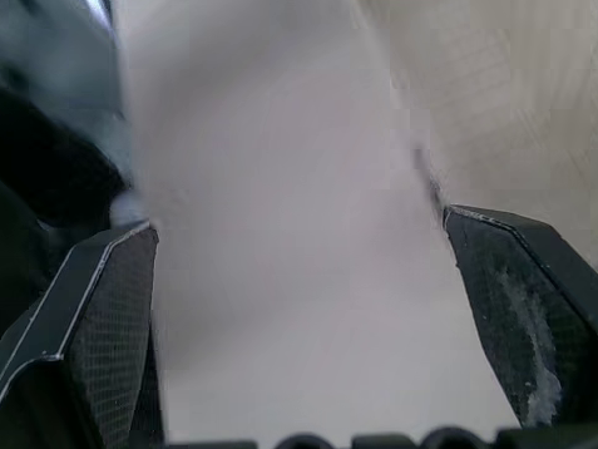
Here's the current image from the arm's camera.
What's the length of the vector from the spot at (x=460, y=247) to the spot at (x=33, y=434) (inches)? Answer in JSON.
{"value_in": 3.2}

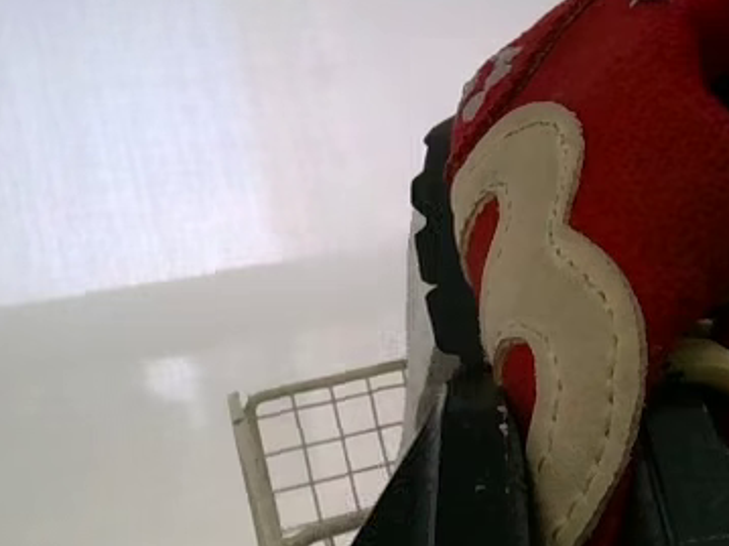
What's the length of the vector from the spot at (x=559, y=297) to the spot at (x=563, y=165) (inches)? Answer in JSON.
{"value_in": 0.6}

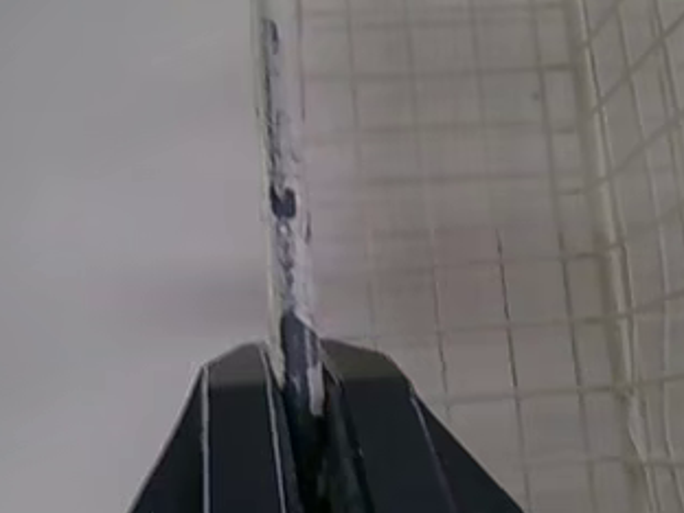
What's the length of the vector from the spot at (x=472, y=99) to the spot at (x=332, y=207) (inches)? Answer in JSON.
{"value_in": 1.6}

